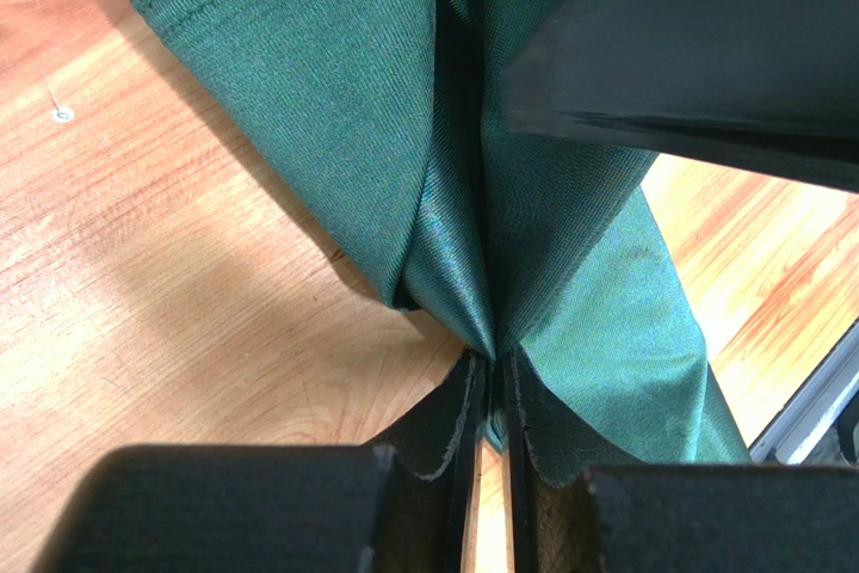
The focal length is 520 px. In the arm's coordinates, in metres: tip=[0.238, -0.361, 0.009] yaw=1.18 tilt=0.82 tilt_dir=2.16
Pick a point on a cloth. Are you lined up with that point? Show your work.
Cloth: at (480, 215)
Where the gripper would land if it went straight down: (480, 347)
Offset right in the picture ≈ -0.010 m
Offset up in the picture ≈ 0.041 m
Picture right, in the arm's axes = (cos(yaw), sin(yaw)) = (cos(1.18), sin(1.18)) = (0.381, 0.925)
Picture up, in the arm's axes = (-sin(yaw), cos(yaw)) = (-0.925, 0.381)
Move = offset right × picture right + offset up × picture up = -0.010 × (0.381, 0.925) + 0.041 × (-0.925, 0.381) = (-0.042, 0.006) m
New position = tip + move = (0.238, -0.361) + (-0.042, 0.006) = (0.196, -0.355) m
Distance to move = √((-0.042)² + 0.006²) = 0.042 m
Lined up (within 0.02 m)? 0.042 ≥ 0.02, so no
